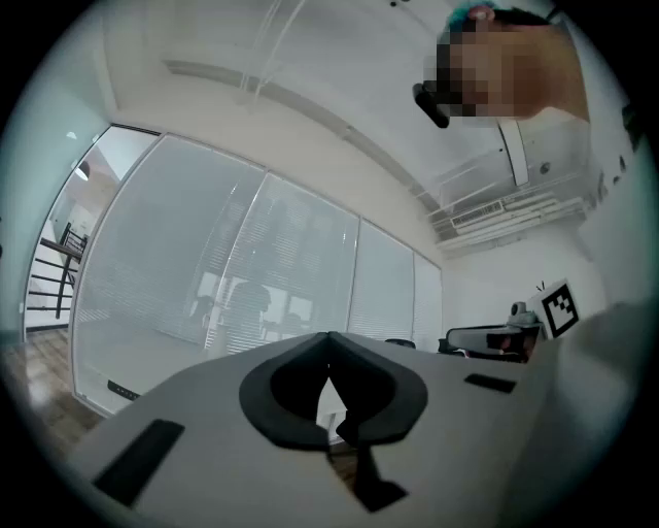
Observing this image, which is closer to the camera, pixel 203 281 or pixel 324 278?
pixel 203 281

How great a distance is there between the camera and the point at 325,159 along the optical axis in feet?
5.62

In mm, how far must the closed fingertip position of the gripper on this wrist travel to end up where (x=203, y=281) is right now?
1167

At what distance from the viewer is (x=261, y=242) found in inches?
45.57

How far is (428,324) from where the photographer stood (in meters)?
2.22

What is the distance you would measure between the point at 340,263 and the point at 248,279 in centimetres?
84.5

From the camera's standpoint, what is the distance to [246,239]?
3.616 ft

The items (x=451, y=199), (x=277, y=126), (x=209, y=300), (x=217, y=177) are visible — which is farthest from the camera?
(x=451, y=199)

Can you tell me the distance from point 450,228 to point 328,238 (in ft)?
10.11

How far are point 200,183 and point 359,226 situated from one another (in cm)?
163.4

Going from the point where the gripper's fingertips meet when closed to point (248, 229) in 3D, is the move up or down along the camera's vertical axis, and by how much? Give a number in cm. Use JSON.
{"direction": "up", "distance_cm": 31.4}

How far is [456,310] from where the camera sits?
8.150 feet

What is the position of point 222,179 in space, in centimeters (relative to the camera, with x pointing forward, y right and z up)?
(106.5, -90.1, 69.7)

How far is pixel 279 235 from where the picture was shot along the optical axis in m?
1.25

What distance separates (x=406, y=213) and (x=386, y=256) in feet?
3.61

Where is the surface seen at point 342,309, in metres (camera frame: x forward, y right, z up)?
(1.428, 0.116, -0.447)

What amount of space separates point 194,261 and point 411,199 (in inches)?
132.29

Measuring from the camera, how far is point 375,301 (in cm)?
166.4

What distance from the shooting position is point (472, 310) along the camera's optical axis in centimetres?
226.1

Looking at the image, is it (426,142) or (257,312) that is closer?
(257,312)

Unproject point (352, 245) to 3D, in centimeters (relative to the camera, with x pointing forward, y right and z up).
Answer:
(165.5, 24.4, 18.1)

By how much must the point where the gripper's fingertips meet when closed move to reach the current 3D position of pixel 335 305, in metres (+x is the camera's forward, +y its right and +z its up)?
(1.285, 0.039, -0.343)

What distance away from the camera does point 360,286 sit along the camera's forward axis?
1593 mm

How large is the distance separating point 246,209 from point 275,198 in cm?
28.4

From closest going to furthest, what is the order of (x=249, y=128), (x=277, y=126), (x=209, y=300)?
(x=209, y=300) → (x=249, y=128) → (x=277, y=126)

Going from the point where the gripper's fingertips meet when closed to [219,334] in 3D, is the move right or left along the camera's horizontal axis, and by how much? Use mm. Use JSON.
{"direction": "left", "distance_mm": 753}

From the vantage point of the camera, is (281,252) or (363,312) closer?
(281,252)
